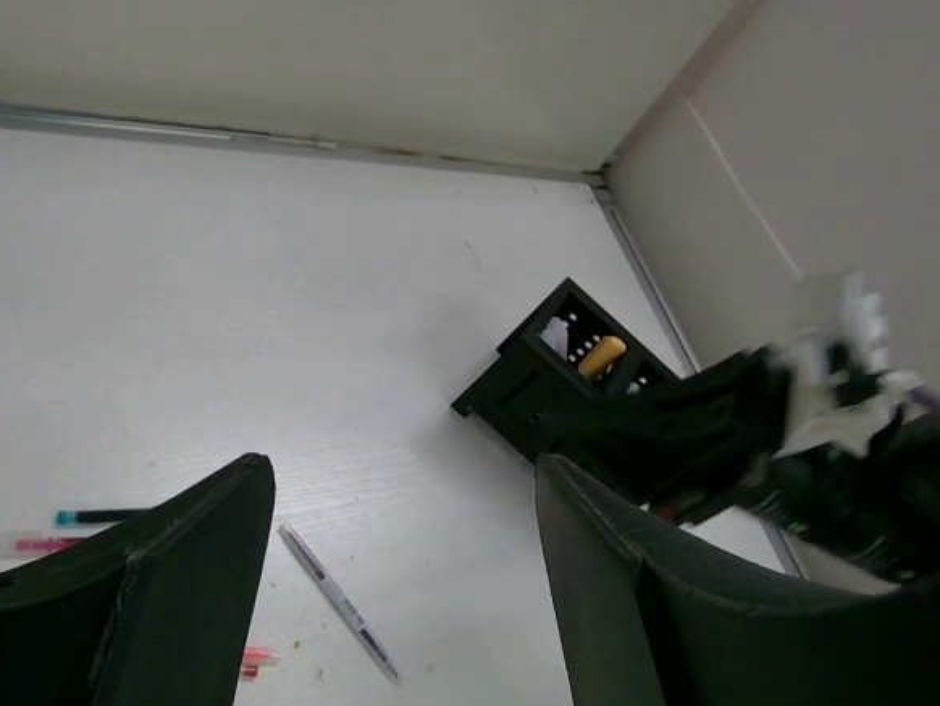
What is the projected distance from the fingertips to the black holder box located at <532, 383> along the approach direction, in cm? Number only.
27
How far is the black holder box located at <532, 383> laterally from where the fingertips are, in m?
0.10 right
